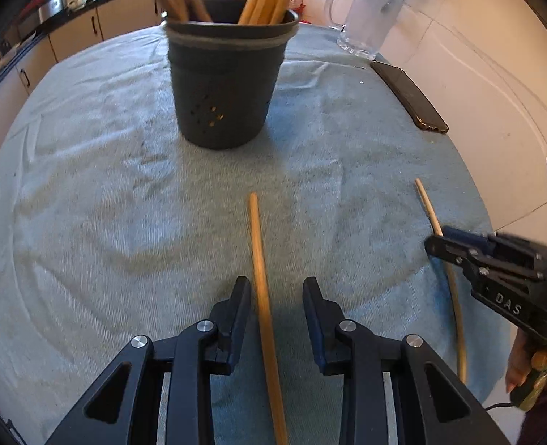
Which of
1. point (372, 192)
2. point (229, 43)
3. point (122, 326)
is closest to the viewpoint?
point (229, 43)

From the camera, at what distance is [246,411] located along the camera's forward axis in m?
0.096

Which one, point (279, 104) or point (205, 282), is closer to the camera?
point (205, 282)

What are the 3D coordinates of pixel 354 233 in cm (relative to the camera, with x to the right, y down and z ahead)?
(5.8, 0.8, 15.3)

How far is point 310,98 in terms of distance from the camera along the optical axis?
205mm

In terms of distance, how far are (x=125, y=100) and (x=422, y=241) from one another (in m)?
0.318

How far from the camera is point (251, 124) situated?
0.496 ft

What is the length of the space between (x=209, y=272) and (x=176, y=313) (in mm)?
32

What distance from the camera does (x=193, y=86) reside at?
4.20 inches

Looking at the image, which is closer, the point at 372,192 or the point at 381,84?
the point at 372,192

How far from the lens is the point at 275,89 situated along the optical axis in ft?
0.658

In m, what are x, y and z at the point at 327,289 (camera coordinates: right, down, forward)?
(0.034, 0.042, 0.135)

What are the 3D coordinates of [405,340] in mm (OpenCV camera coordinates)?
(49, 44, 63)

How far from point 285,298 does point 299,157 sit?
10.6cm

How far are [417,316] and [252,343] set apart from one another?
127mm

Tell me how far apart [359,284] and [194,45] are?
0.569 ft

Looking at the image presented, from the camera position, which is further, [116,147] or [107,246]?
[116,147]

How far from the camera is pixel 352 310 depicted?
0.432 feet

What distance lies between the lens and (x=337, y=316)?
0.283ft

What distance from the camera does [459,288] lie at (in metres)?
0.152

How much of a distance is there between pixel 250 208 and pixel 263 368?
10.1 cm

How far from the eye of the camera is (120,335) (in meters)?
0.099

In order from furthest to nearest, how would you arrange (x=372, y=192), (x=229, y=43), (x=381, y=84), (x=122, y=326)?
(x=381, y=84) > (x=372, y=192) > (x=122, y=326) > (x=229, y=43)
